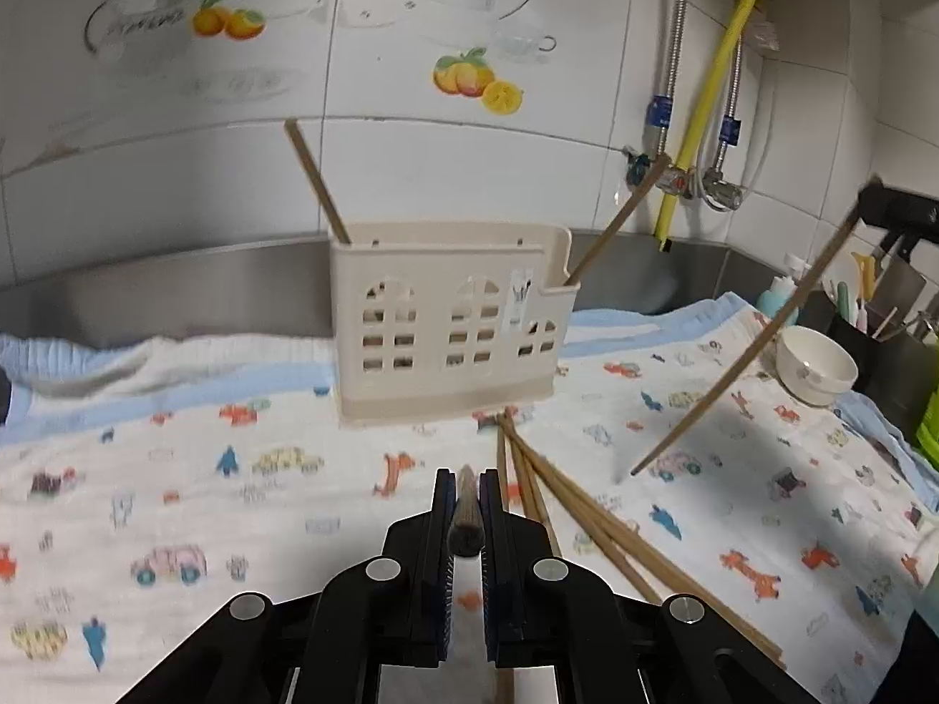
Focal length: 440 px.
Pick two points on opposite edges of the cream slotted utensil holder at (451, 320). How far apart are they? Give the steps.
True size ≈ 15.4 cm
Edge pixels: (452, 223), (461, 413)
Size in pixels = √((461 - 452)² + (413 - 223)²) = 190 px
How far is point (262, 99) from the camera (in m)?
0.29
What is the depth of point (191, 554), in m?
0.21
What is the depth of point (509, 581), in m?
0.08
